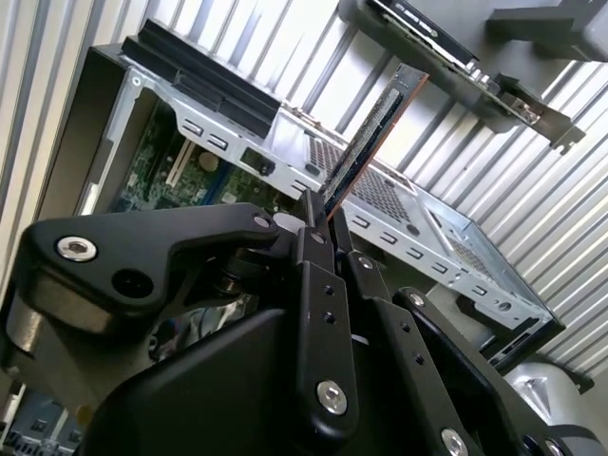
Give me the depth of point (437,437). Roughly is fine.
Roughly 0.06 m.
what is distance of the ram at (370,138) to the camera
Roughly is fine.
Roughly 0.13 m.
Does point (264,70) or point (123,285) sit farther from the camera?
Point (264,70).
